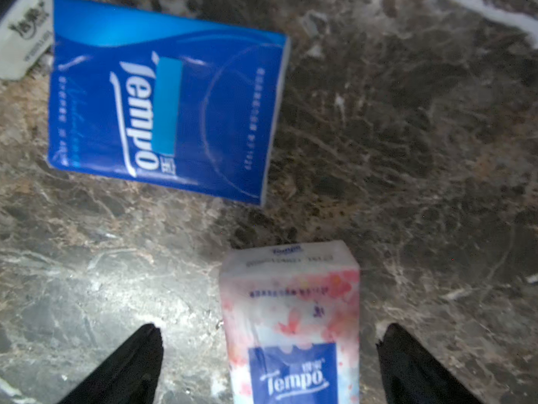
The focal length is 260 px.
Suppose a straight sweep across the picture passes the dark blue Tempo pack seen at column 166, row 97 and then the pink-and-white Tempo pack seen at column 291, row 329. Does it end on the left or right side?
right

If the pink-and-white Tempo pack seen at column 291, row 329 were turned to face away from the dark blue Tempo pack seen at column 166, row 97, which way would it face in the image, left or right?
right

